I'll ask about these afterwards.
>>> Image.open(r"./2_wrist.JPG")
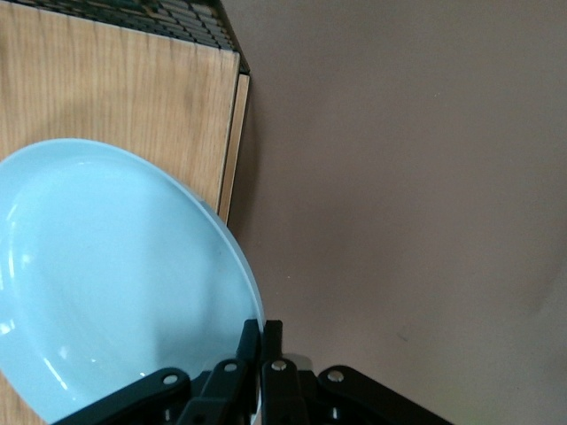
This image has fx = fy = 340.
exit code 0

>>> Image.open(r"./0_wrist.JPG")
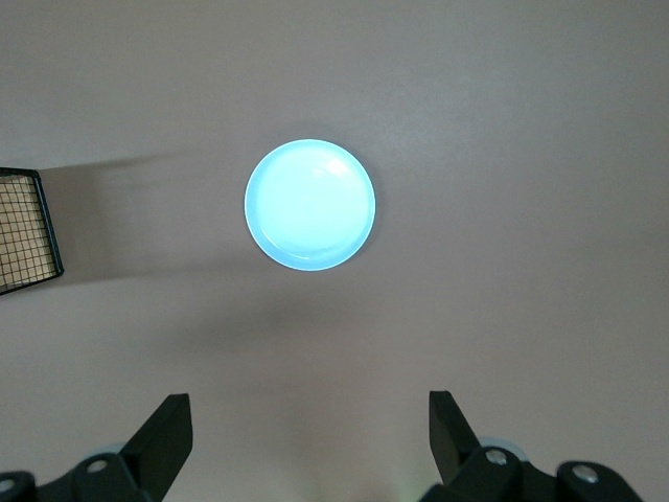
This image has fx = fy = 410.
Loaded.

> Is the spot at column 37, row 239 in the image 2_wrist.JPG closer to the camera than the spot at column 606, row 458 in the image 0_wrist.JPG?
yes
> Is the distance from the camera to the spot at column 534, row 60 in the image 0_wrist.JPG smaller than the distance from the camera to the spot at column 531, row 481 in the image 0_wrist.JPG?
no
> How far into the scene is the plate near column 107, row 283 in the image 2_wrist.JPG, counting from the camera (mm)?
177 mm
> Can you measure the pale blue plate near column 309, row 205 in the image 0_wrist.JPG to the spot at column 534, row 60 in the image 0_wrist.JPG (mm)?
366 mm
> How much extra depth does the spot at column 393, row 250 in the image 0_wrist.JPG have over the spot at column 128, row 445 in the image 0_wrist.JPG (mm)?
481 mm
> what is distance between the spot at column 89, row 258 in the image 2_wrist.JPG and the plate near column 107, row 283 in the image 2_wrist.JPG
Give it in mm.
16 mm
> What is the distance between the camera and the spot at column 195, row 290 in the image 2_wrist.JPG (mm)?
167 mm
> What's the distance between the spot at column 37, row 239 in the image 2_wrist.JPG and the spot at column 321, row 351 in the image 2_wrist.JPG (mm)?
365 mm
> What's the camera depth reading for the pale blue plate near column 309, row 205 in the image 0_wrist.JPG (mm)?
588 mm
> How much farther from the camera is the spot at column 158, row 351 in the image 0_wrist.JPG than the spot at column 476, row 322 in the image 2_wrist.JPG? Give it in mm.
190 mm
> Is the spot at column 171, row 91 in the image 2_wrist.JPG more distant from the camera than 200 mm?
no
